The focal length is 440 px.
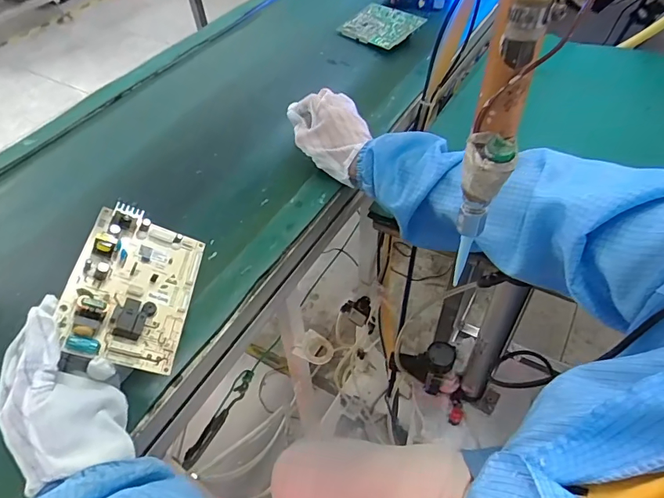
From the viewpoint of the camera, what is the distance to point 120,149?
2.043ft

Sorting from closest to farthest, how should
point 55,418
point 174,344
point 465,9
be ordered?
1. point 55,418
2. point 174,344
3. point 465,9

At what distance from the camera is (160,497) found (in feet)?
0.93

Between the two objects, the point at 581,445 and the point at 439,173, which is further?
the point at 439,173

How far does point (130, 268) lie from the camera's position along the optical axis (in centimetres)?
40.2

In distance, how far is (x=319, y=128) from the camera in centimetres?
53.3

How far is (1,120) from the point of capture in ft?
6.81

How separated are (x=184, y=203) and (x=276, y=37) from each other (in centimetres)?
49.8

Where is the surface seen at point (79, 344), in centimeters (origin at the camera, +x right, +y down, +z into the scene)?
(-19.8, 7.5, 34.7)

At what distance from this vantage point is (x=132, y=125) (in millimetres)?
656

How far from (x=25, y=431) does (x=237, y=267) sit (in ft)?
0.76

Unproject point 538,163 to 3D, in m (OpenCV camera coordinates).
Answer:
(0.192, -0.080, 0.412)

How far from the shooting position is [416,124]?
2.251 ft

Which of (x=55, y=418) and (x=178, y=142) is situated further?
(x=178, y=142)

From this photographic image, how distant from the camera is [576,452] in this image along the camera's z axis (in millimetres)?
261

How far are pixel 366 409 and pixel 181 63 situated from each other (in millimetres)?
822

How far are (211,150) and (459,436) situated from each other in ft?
1.83

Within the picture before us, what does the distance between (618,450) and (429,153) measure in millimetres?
322

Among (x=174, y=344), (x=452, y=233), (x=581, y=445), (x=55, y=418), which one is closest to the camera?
(x=581, y=445)

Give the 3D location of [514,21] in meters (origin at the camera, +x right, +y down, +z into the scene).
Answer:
(0.081, -0.102, 0.198)

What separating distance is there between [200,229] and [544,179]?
37.1 cm

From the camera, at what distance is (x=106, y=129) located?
25.35 inches

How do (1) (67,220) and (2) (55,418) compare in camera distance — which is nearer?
(2) (55,418)
